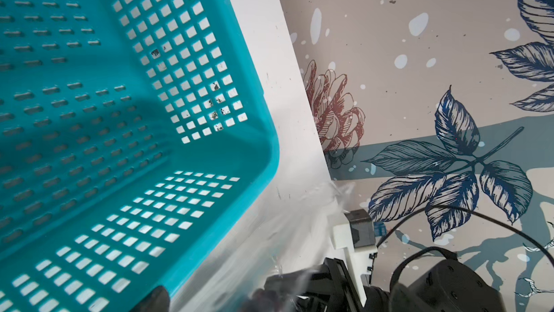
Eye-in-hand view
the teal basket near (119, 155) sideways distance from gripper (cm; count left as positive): 13.6
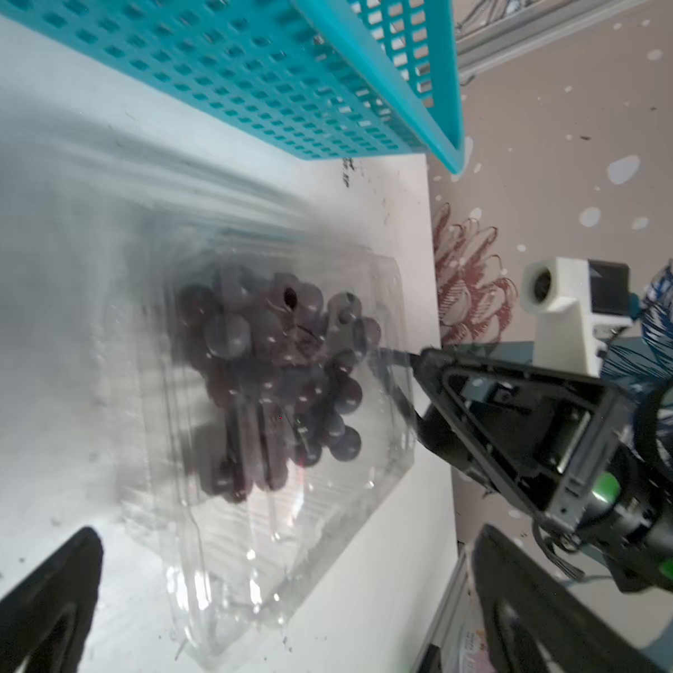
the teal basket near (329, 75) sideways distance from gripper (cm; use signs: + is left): -1.8
